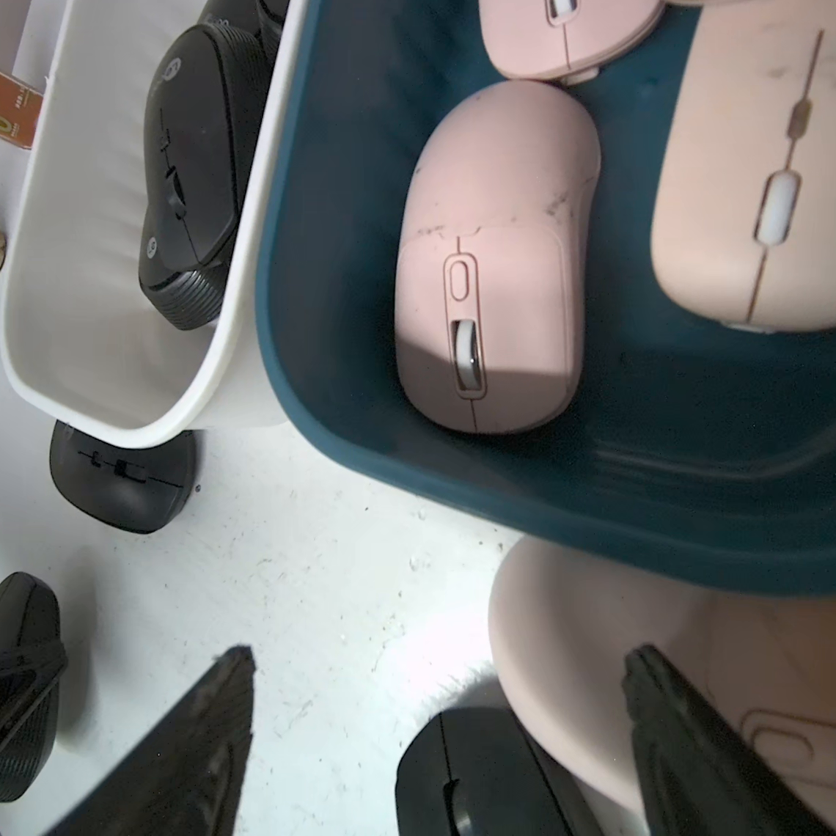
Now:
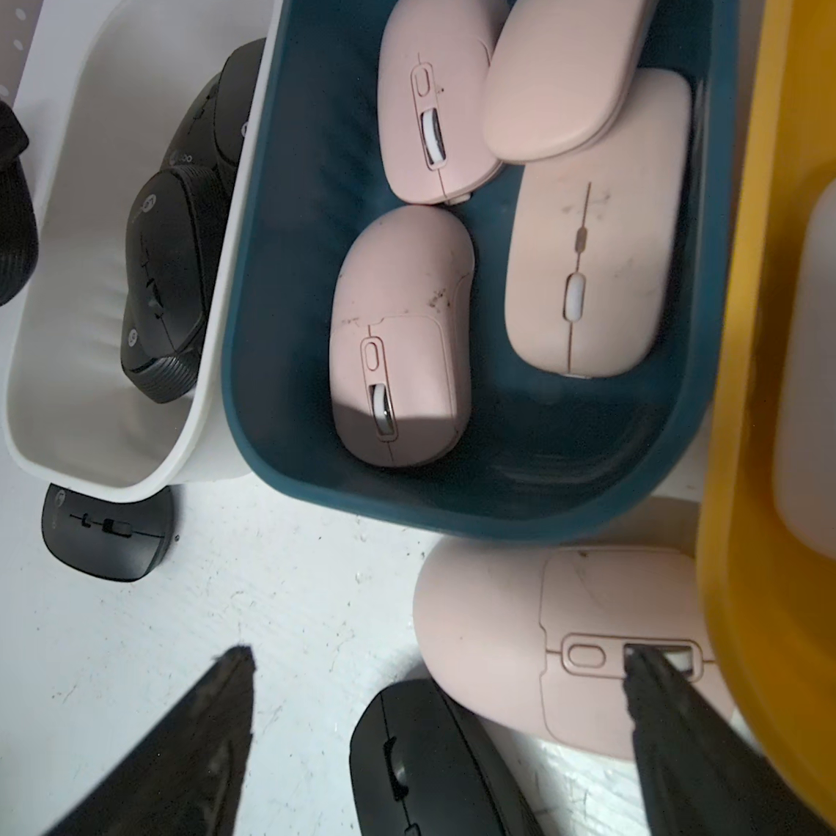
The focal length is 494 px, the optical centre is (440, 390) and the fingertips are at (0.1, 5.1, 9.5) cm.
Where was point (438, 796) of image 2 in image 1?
out of view
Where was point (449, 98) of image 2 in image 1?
out of view
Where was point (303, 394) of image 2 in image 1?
[358, 328]
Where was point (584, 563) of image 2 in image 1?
[776, 607]
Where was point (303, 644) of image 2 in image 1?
[341, 633]
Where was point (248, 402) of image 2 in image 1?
[287, 331]
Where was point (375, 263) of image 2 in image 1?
[471, 151]
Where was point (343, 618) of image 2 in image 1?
[392, 610]
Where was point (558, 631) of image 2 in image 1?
[736, 703]
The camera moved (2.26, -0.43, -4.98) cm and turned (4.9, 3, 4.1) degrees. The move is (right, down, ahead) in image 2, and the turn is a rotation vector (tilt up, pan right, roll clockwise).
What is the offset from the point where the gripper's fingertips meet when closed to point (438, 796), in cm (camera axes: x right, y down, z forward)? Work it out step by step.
In image 1: out of view, so can't triangulate
Depth ~ 16.4 cm
Right of the camera ~ -0.1 cm
Down from the camera ~ 12.6 cm
From the fingertips = (right, down, depth) - fingertips = (-0.1, 12.6, 16.4) - (0.1, 5.1, 9.5) = (-0.2, 7.5, 6.9) cm
Is that point where the fingertips would close? no
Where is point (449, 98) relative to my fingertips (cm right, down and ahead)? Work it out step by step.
In image 1: out of view, so can't triangulate
Depth ~ 19.9 cm
Right of the camera ~ 0.4 cm
Down from the camera ~ -11.0 cm
From the fingertips = (right, down, depth) - fingertips = (0.4, -11.0, 19.9) - (0.1, 5.1, 9.5) = (0.3, -16.1, 10.4) cm
Is that point where the fingertips would close? no
